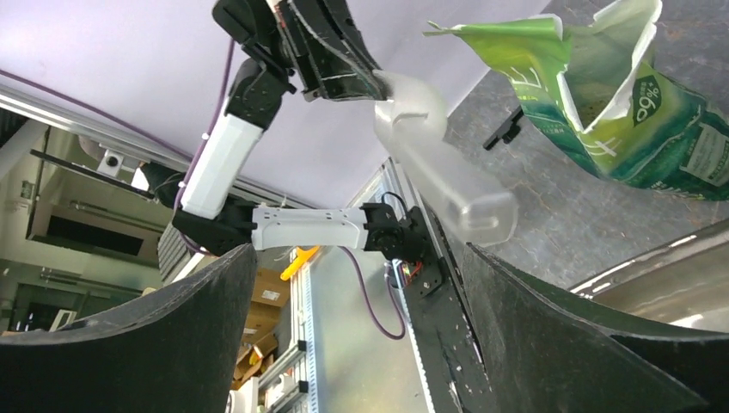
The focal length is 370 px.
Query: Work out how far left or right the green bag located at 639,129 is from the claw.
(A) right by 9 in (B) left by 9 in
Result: A
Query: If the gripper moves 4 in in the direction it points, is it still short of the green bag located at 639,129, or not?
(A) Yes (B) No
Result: A
